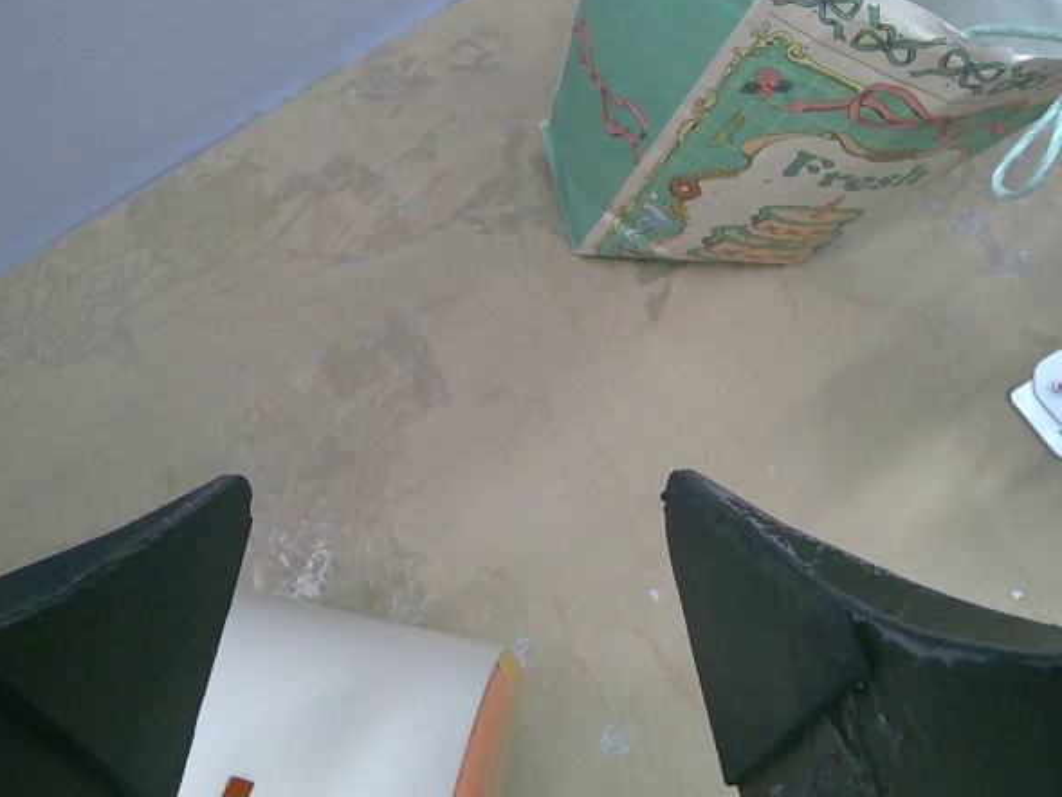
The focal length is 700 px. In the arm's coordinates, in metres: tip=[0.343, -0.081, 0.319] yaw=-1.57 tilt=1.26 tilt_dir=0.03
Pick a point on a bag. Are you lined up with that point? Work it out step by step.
Bag: at (750, 101)
Spot straight below the gripper: (516, 617)
Error right in the picture ≈ 0.123 m
Error up in the picture ≈ 0.217 m
Picture right, in the arm's axes = (cos(yaw), sin(yaw)) = (cos(-1.57), sin(-1.57)) = (0.001, -1.000)
Picture up, in the arm's axes = (-sin(yaw), cos(yaw)) = (1.000, 0.001)
Move = error right · picture right + error up · picture up = 0.123 · (0.001, -1.000) + 0.217 · (1.000, 0.001) = (0.217, -0.123) m
Target = tip + move = (0.343, -0.081) + (0.217, -0.123) = (0.560, -0.204) m
Length of the move = √(0.217² + (-0.123)²) = 0.249 m
Lined up (within 0.02 m)? 0.249 ≥ 0.02, so no
